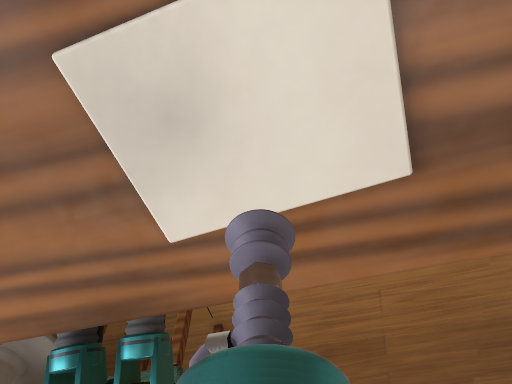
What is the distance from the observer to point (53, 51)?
0.714 ft

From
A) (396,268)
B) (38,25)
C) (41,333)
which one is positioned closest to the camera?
(38,25)

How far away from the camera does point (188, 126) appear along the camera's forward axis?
236 millimetres

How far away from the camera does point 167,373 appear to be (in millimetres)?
799

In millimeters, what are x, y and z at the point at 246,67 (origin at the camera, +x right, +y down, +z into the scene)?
(-6, -77, 215)

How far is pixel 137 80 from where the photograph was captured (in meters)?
0.22

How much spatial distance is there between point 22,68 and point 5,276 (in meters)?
0.20

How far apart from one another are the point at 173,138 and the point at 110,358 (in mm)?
2078

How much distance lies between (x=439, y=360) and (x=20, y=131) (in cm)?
228.3

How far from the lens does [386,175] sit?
25.6 cm

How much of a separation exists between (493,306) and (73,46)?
2.05m

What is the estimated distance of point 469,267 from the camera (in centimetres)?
155.5

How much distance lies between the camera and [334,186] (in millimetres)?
261

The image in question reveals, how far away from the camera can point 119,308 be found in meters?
0.35

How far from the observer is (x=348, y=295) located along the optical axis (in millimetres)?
1654

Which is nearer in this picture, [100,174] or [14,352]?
[100,174]

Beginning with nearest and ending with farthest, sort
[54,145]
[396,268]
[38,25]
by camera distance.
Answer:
[38,25] < [54,145] < [396,268]

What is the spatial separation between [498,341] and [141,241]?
2.20 metres

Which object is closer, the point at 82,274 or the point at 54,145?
the point at 54,145

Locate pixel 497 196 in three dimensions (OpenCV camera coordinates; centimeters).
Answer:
(19.1, 0.4, 27.6)

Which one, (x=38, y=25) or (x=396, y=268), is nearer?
(x=38, y=25)

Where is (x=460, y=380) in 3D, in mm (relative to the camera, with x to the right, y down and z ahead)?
(1197, 1103, 2045)

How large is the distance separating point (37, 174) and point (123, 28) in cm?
13.6
